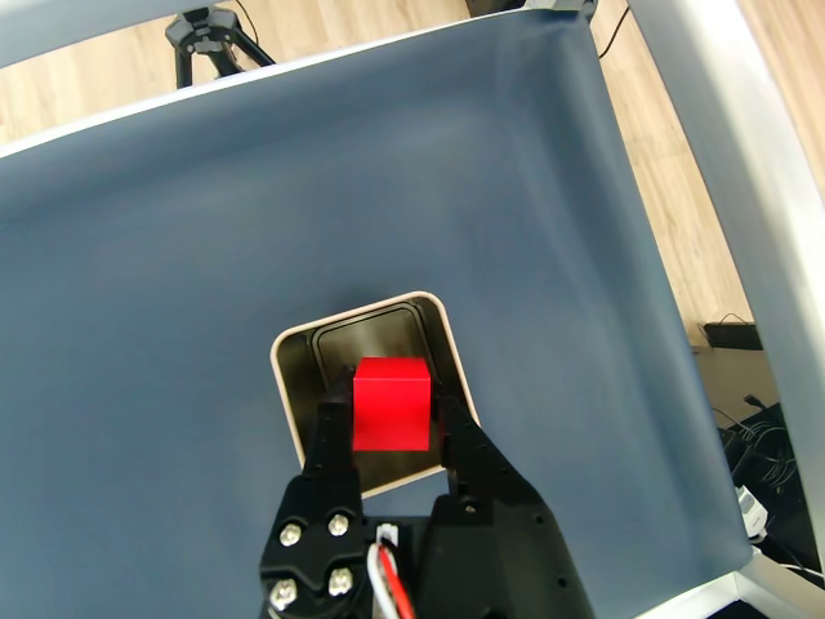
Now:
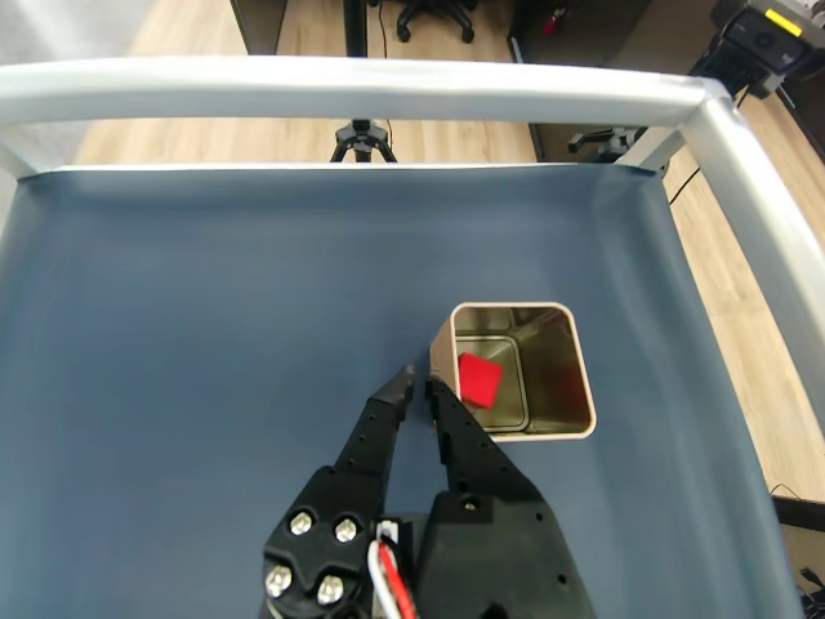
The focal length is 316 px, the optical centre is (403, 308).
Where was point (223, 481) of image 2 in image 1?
[98, 498]
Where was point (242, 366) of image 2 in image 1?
[65, 374]
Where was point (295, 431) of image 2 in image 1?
[160, 426]
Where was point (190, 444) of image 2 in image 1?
[43, 473]
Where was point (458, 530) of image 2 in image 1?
on the gripper
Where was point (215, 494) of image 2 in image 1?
[95, 512]
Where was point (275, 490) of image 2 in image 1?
[160, 489]
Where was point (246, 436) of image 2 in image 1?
[104, 447]
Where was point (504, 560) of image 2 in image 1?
on the gripper
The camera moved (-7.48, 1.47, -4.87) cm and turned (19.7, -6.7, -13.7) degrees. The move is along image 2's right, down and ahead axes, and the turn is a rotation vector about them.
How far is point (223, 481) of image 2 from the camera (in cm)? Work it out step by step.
Match in image 1: (98, 498)
Lens distortion: small
With the camera's turn undone = (98, 498) rotated by (-19.7, 6.7, 13.7) degrees = (45, 553)
Disparity in x = 45 - 223 = -178 px
Pixels from centre = 45 - 403 = -358 px
Depth = (focal length * move right - pixels from centre * move ahead) / disparity = (316 * (-7.48) - (-358) * (-4.87)) / (-178) = (-2363.68 - 1743.46) / (-178) = -4107.14 / (-178) = 23.1 cm
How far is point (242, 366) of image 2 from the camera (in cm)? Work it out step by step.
Match in image 1: (65, 374)
Lens distortion: small
With the camera's turn undone = (65, 374) rotated by (-19.7, 6.7, 13.7) degrees = (93, 403)
Disparity in x = 93 - 242 = -149 px
Pixels from centre = 93 - 403 = -310 px
Depth = (focal length * move right - pixels from centre * move ahead) / disparity = (316 * (-7.48) - (-310) * (-4.87)) / (-149) = (-2363.68 - 1509.7) / (-149) = -3873.38 / (-149) = 26.0 cm
